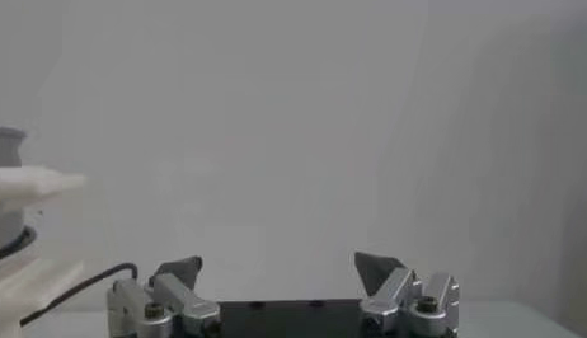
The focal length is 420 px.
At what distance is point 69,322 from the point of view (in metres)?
0.481

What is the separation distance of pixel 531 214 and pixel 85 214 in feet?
1.889

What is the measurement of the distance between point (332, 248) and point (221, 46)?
0.946ft

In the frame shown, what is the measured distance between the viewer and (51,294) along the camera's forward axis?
21.6 centimetres

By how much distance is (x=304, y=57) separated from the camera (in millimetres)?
523

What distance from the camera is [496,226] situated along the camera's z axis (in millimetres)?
564

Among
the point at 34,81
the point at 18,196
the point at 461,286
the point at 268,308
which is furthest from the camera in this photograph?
the point at 461,286

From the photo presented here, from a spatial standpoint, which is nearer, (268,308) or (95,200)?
(268,308)

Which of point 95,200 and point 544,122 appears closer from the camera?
point 95,200

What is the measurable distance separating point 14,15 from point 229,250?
386mm

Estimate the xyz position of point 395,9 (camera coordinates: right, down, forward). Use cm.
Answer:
(12.7, -20.0, 53.5)

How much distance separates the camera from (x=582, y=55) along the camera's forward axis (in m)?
0.570

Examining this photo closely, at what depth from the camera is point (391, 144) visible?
54.2cm

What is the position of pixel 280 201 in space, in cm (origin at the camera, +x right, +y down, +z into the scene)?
(-1.8, 4.1, 52.9)

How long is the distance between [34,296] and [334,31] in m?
0.439

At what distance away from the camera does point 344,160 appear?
21.10 inches

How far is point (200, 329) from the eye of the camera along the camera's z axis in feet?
0.466

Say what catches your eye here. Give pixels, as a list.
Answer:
- dark cord (80, 287)
